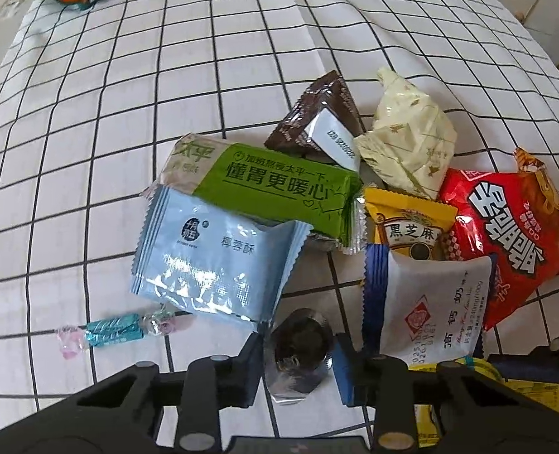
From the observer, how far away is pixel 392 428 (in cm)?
5.9

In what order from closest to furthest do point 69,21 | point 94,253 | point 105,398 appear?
point 105,398 → point 94,253 → point 69,21

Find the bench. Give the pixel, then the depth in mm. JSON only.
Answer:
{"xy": [74, 163], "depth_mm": 204}

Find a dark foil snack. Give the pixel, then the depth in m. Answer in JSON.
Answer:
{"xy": [298, 348], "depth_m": 0.136}

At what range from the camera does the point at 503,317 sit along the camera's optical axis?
0.16 metres

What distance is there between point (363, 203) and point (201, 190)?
8.5 centimetres

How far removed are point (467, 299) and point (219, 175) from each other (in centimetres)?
14.3

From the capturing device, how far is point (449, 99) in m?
0.23

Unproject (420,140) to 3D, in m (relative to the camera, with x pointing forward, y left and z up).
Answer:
(0.163, -0.072, 0.046)

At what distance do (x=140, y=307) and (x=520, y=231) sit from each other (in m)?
0.22

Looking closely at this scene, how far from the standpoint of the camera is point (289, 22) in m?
0.27

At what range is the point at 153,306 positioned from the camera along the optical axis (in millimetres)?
169

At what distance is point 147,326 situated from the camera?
0.539ft

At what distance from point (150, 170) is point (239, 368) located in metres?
0.15

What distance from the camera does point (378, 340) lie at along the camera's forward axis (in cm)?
14.8

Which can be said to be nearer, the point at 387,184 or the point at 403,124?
the point at 403,124

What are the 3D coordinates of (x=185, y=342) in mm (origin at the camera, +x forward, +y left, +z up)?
(162, 49, -58)

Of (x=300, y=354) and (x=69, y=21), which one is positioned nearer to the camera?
(x=300, y=354)

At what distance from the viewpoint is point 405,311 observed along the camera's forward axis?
143 millimetres
